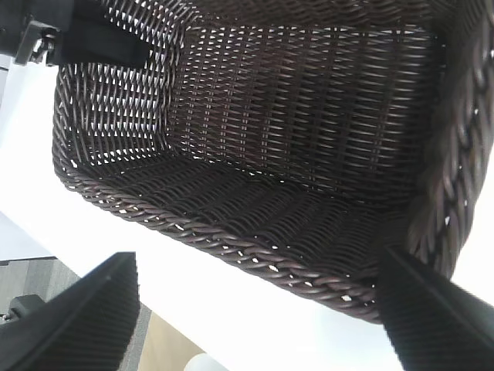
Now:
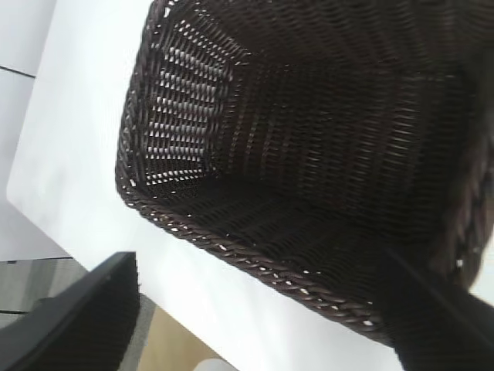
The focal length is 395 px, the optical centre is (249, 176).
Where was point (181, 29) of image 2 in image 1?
out of view
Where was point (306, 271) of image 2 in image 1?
[274, 247]
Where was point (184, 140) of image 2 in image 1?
[133, 115]
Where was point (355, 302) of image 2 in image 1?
[332, 276]
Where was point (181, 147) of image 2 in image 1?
[130, 123]
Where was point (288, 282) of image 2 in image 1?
[254, 259]
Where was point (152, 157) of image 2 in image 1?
[95, 134]
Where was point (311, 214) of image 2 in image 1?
[277, 187]
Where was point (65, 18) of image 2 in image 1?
out of view
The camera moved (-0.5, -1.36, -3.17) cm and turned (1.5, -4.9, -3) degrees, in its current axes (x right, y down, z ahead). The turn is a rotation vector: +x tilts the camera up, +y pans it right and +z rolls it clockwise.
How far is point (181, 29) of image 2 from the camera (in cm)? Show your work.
Match in image 1: out of view, so can't triangulate
Estimated depth ≈ 36.0 cm
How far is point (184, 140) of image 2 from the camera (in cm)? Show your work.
Match in image 1: (133, 115)
Lens distortion: small
Corrected for the turn = (133, 115) rotated by (-1.5, 4.9, 3) degrees = (172, 122)
Disparity in y = 122 - 140 = -18 px
Pixels from centre = 122 - 176 = -54 px
Depth = (focal length * move down - pixels from centre * move ahead) / disparity = (395 * (-1.36) - (-54) * (-3.17)) / (-18) = (-537.2 - 171.18) / (-18) = -708.38 / (-18) = 39.4 cm
